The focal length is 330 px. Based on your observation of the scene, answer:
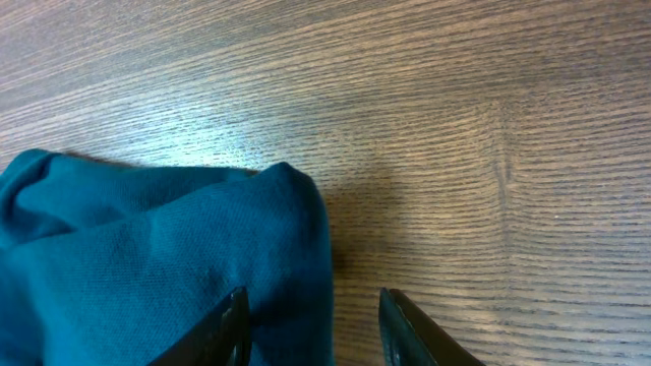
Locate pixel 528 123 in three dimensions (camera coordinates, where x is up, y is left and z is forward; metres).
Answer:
(0.021, -0.072, 0.115)

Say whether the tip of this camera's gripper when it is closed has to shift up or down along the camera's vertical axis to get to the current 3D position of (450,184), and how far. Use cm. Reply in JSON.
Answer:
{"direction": "up", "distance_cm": 3.4}

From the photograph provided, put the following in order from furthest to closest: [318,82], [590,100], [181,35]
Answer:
1. [181,35]
2. [318,82]
3. [590,100]

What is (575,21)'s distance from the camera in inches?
4.34

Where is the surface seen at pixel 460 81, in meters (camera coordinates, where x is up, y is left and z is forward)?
(0.037, -0.052, 0.123)

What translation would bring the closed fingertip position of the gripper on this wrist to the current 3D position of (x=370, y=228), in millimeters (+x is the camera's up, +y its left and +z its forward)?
(16, -20, 40)

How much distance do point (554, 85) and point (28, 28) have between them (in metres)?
0.29

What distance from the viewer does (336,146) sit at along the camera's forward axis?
140mm

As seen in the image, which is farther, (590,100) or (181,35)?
(181,35)

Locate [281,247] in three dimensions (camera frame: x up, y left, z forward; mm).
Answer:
(-21, 13, 104)

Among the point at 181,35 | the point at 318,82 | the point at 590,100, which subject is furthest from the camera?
the point at 181,35

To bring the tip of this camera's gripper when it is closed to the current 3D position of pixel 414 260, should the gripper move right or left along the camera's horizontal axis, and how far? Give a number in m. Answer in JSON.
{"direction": "right", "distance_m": 0.036}

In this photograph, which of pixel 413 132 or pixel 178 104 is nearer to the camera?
pixel 413 132

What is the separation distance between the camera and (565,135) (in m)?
0.11

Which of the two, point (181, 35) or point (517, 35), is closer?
point (517, 35)

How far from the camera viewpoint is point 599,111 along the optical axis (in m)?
0.11

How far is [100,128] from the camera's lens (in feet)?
0.62

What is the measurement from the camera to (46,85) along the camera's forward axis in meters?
0.21

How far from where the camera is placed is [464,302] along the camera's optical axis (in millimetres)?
123

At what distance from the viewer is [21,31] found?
0.21 metres

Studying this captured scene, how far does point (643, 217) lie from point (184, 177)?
0.18 meters

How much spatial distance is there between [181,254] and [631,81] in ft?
0.54

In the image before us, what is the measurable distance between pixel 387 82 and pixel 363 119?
17 millimetres

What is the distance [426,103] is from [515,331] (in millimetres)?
89

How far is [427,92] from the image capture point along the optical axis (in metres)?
0.13

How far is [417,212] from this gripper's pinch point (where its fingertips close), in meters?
0.06

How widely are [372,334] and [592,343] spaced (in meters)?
0.07
